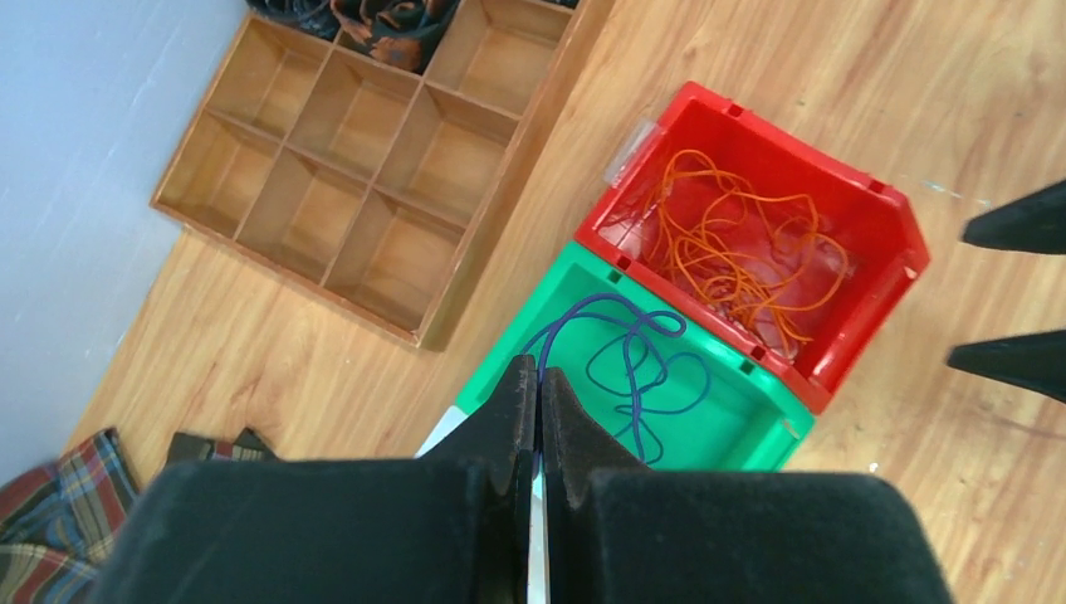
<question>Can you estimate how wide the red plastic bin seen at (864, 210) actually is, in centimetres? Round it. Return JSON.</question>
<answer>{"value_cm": 12}</answer>
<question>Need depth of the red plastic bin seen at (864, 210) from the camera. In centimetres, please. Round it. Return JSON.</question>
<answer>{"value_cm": 31}</answer>
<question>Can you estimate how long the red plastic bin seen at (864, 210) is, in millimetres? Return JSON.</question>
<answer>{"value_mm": 179}</answer>
